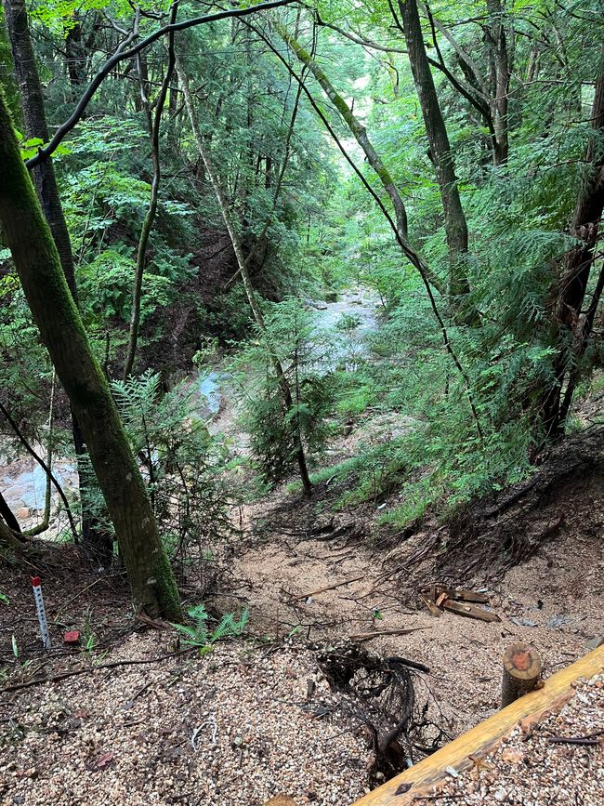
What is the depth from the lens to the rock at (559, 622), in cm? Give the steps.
Opposite edges: (547, 626), (570, 616)
Actual size parallel to the image plane: about 20.5 cm
Size in pixels = sqrt((570 - 547)^2 + (626 - 616)^2) = 25 px
Focal length: about 470 px
Depth = focal length * actual size / size in pixels = 470 * 20.5 / 25 = 385.4 cm
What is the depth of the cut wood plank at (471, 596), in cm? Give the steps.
Opposite edges: (448, 593), (489, 599)
Actual size parallel to the image plane: about 38.8 cm
Size in pixels = sqrt((489 - 448)^2 + (599 - 593)^2) = 41 px
Depth = focal length * actual size / size in pixels = 470 * 38.8 / 41 = 444.8 cm
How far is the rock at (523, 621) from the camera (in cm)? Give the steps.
Opposite edges: (510, 620), (537, 623)
Actual size parallel to the image plane: about 22.2 cm
Size in pixels = sqrt((537 - 510)^2 + (623 - 620)^2) = 27 px
Depth = focal length * actual size / size in pixels = 470 * 22.2 / 27 = 386.4 cm
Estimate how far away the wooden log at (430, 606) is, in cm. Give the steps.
Opposite edges: (421, 592), (439, 616)
Actual size parallel to the image plane: about 28.5 cm
Size in pixels = sqrt((439 - 421)^2 + (616 - 592)^2) = 30 px
Depth = focal length * actual size / size in pixels = 470 * 28.5 / 30 = 446.5 cm
